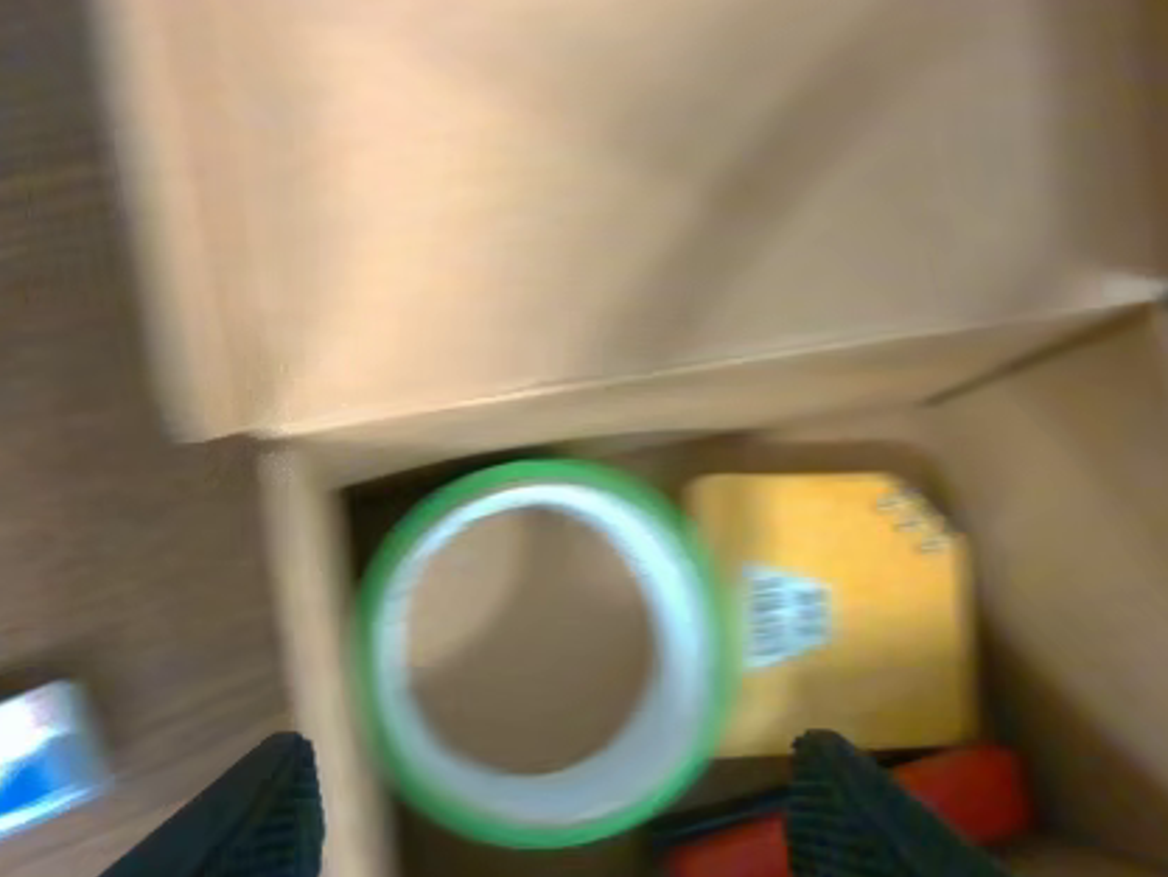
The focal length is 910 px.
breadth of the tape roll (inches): 3.4
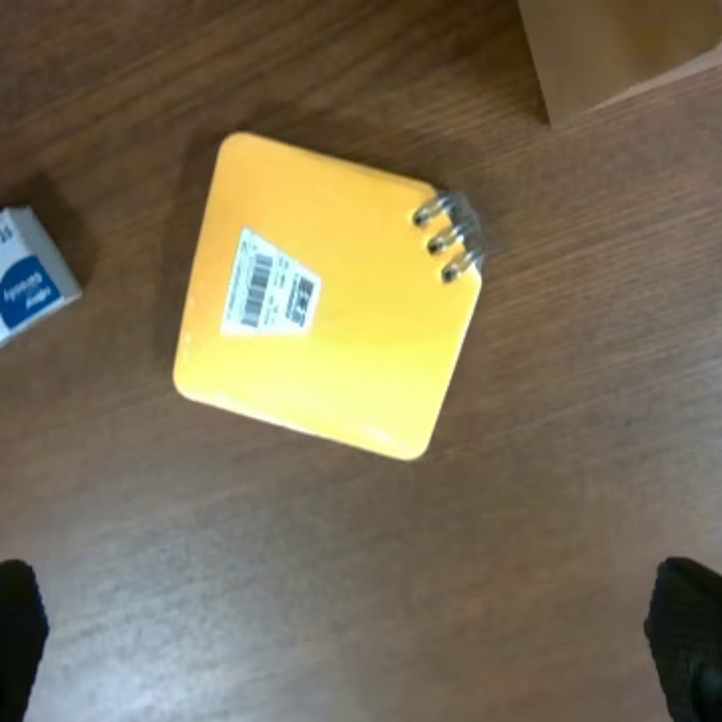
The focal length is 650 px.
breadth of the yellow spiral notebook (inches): 3.1
